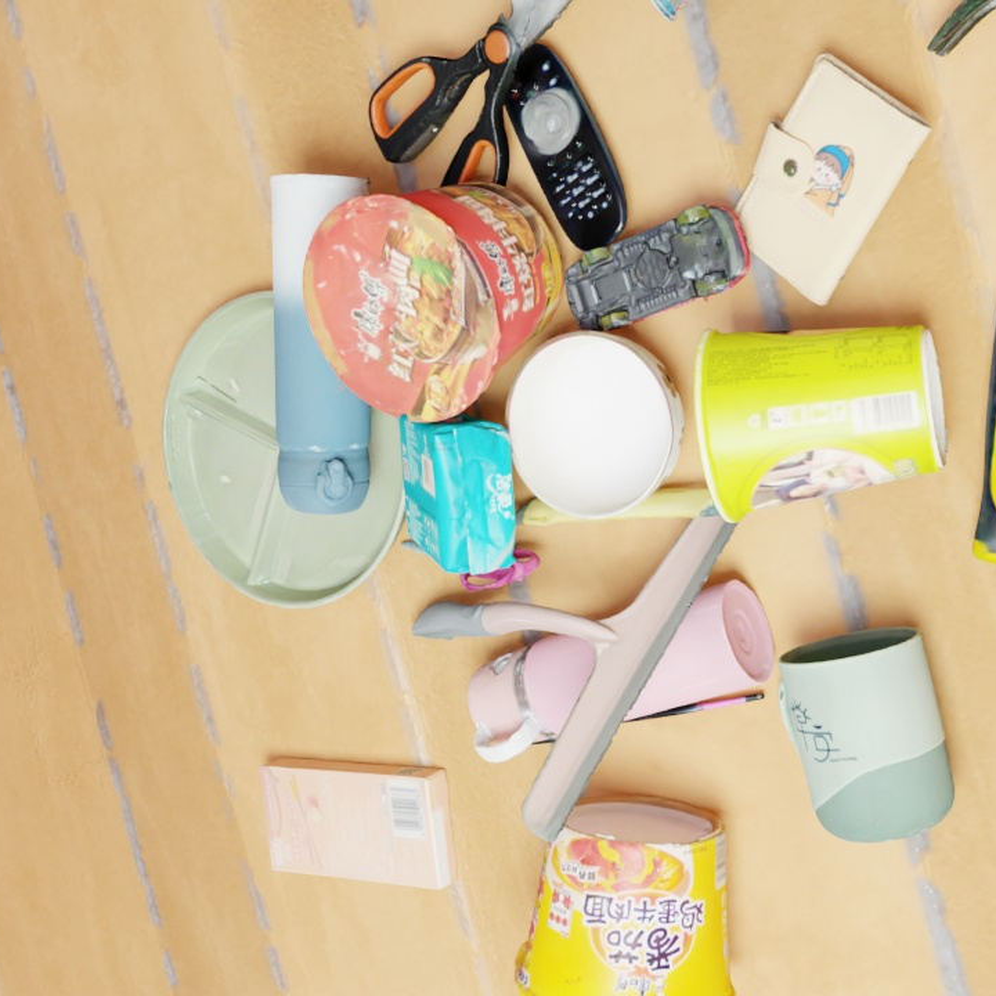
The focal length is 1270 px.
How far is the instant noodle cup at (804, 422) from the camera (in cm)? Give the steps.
Opposite edges: (695, 422), (945, 422)
Real span parallel to the image plane ≈ 13.8 cm
Span in pixels = 945 - 695 = 250 px
Distance = focal length × real span / span in pixels = 1270 × 13.8 / 250 = 70.1 cm
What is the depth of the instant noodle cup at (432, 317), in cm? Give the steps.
Opposite edges: (302, 289), (562, 289)
Real span parallel to the image plane ≈ 16.0 cm
Span in pixels = 562 - 302 = 260 px
Distance = focal length × real span / span in pixels = 1270 × 16.0 / 260 = 78.2 cm
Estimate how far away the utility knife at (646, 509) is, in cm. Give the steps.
Opposite edges: (518, 511), (711, 501)
Real span parallel to the image plane ≈ 12.2 cm
Span in pixels = √((711 - 518)² + (511 - 501)²) = 193 px
Distance = focal length × real span / span in pixels = 1270 × 12.2 / 193 = 80.3 cm
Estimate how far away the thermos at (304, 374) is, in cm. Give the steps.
Opposite edges: (317, 174), (321, 514)
Real span parallel to the image plane ≈ 22.4 cm
Span in pixels = √((321 - 317)² + (514 - 174)²) = 340 px
Distance = focal length × real span / span in pixels = 1270 × 22.4 / 340 = 83.7 cm
